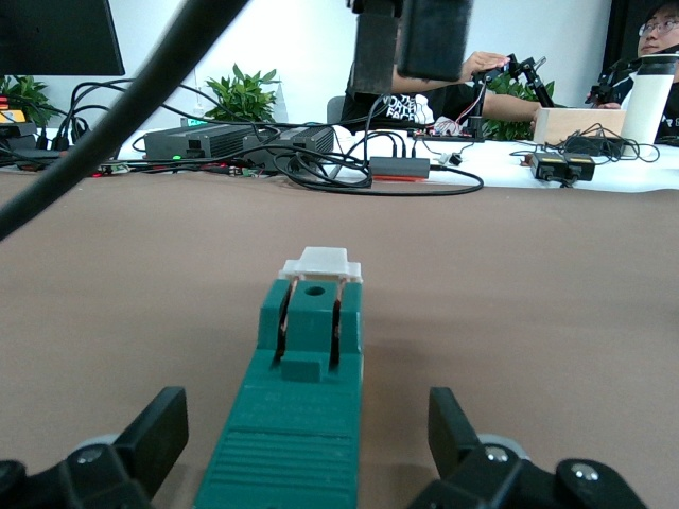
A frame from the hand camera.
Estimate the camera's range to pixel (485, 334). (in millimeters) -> The depth is 240 mm.
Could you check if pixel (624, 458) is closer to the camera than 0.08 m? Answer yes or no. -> no
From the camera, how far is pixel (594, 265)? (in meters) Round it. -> Somewhere near 0.34 m.
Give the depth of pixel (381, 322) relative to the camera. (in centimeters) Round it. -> Depth: 25 cm.
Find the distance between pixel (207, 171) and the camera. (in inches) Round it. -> 26 in.
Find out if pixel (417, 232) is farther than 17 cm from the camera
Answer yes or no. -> yes
